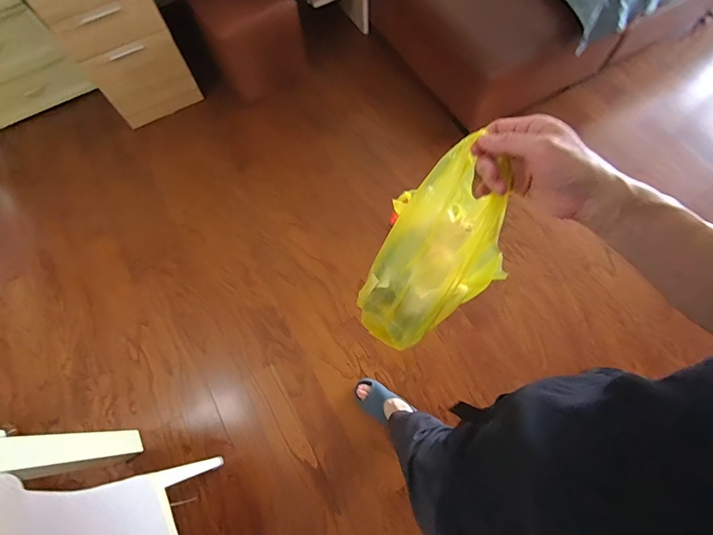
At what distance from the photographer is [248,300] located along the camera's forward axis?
152.6 centimetres

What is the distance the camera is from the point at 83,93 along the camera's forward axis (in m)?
1.92

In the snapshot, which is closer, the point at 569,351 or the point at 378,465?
the point at 378,465

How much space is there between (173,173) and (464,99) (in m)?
1.43

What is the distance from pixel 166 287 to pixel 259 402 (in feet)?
2.11

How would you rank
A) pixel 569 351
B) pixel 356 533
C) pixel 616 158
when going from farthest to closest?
pixel 616 158 → pixel 569 351 → pixel 356 533

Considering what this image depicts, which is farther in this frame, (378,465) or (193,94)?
(193,94)

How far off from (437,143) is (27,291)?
196.8cm

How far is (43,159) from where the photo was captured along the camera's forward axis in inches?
72.29

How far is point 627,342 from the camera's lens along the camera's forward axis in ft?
4.62

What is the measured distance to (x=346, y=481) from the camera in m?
1.28

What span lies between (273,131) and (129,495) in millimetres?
1557

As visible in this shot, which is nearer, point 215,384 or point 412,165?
point 215,384

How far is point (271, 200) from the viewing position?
5.608 feet

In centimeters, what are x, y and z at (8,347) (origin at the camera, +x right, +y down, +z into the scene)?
(-141.7, 32.5, 149.7)

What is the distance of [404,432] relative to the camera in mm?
870

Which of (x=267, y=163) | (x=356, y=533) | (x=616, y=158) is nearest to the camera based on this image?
(x=356, y=533)

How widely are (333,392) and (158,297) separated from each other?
843 mm

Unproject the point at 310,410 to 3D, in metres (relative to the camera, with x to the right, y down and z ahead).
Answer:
(-0.173, 0.535, 1.373)

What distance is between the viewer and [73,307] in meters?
1.60

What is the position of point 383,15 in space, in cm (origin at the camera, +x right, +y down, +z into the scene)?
(13.7, -127.8, 186.5)

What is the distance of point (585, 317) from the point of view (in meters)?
1.46

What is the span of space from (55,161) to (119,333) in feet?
3.26
